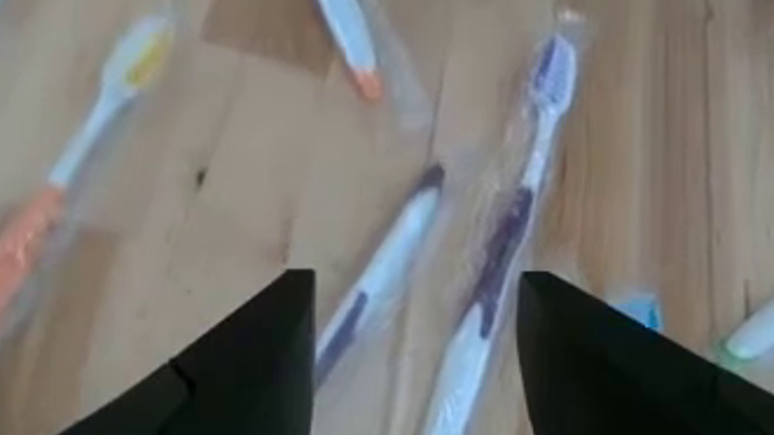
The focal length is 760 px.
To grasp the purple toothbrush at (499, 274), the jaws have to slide right.
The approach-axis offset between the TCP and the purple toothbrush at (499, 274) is 5 inches.
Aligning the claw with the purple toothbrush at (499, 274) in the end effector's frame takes 2 inches to the right and 3 inches down.
